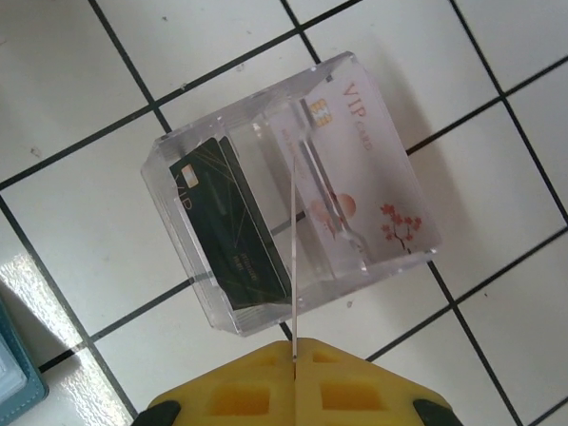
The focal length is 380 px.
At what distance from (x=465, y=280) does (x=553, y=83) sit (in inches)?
5.76

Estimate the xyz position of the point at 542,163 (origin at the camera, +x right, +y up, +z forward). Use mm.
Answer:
(174, 34, 250)

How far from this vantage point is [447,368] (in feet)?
0.783

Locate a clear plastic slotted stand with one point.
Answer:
(259, 151)

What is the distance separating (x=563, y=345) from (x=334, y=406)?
0.849ft

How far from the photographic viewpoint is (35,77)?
21.3 centimetres

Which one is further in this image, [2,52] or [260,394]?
[2,52]

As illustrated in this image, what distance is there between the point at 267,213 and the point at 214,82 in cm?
8.4

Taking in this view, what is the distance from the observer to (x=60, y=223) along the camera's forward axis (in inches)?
8.36

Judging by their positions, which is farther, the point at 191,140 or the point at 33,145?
the point at 33,145

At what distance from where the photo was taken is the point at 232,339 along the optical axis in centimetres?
22.2

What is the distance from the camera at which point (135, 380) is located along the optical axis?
8.46 inches

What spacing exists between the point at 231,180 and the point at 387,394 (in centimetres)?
13.0

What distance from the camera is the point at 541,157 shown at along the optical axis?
0.250m

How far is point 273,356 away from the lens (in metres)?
0.080

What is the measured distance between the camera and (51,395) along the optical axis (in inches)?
8.22

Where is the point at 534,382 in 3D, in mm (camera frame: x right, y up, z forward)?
(168, -114, 246)

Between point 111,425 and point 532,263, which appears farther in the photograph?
point 532,263
